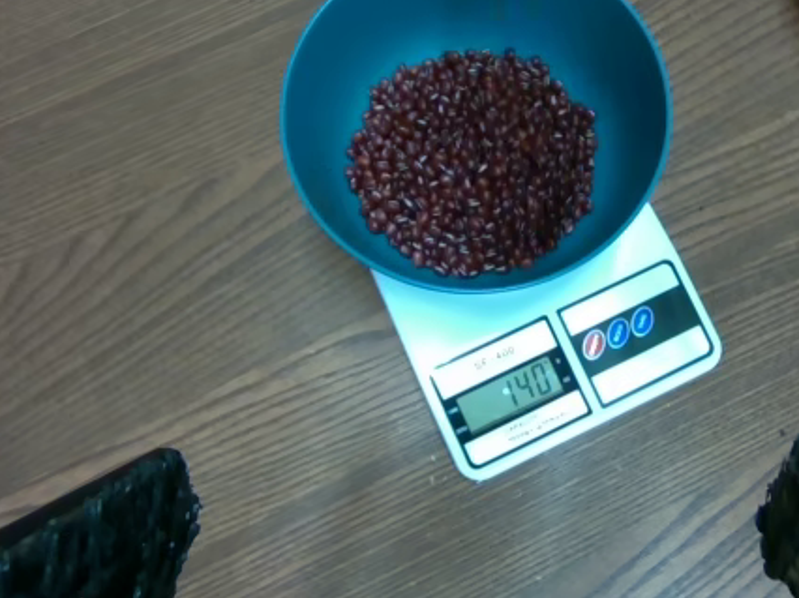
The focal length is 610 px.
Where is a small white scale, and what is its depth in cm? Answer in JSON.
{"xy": [541, 358], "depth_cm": 31.9}
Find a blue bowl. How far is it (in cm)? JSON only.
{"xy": [428, 4], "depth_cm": 30.6}
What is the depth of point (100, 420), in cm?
32.8
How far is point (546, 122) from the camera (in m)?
0.314
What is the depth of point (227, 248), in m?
0.353
